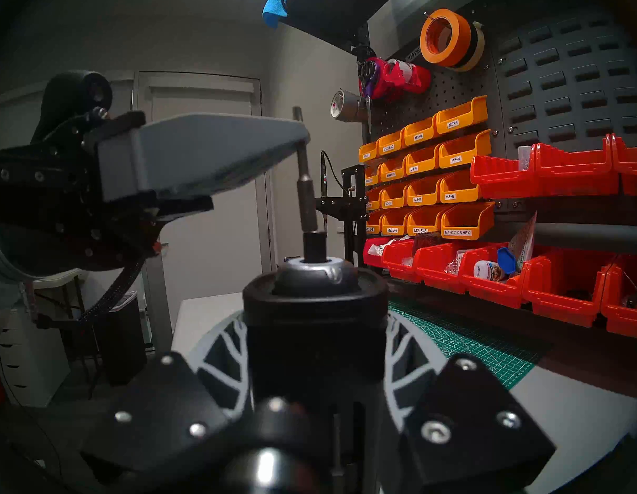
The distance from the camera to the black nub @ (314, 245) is 10 cm.
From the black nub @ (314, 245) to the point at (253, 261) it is 231 cm.
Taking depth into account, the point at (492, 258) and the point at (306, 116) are 144 cm apart.
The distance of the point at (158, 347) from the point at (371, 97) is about 242 cm.
